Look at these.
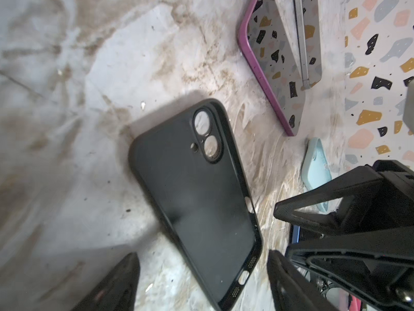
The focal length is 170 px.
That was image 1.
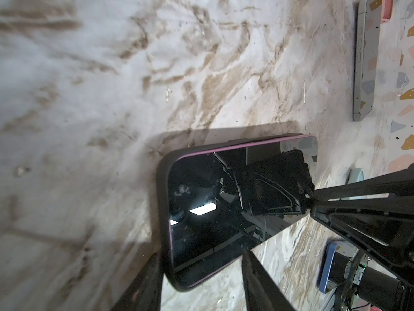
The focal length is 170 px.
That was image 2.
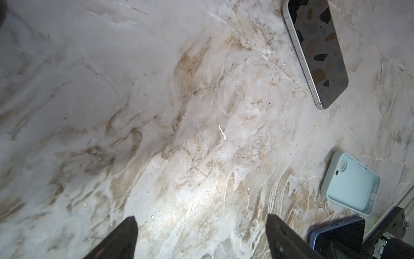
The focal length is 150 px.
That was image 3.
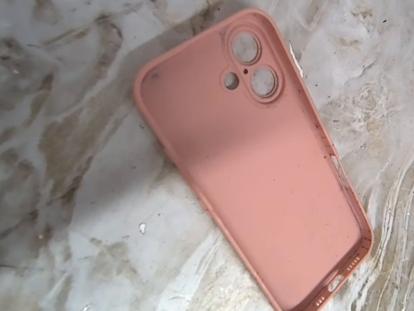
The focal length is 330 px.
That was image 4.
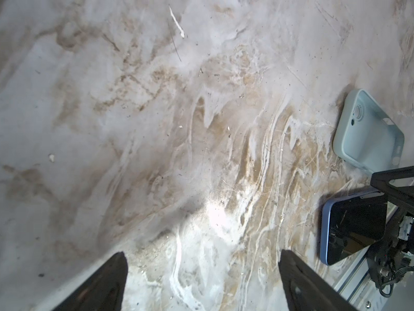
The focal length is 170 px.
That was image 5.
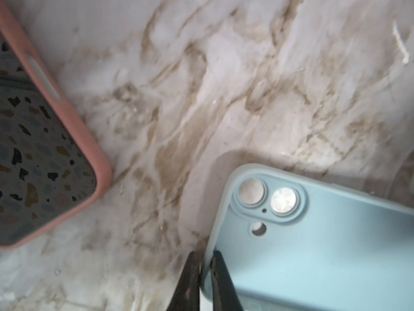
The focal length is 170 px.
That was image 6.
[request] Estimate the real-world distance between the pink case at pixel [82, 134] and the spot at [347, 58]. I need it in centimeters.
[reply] ~12.3 centimetres
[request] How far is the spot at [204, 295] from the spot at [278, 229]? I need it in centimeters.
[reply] ~5.5 centimetres
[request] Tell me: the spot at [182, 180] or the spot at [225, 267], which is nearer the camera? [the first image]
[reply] the spot at [182, 180]
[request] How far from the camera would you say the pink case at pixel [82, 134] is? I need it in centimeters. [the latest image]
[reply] ~7.9 centimetres
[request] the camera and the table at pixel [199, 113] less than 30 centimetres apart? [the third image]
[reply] yes
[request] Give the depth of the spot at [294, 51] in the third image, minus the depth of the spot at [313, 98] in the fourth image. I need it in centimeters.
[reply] 3.0 centimetres
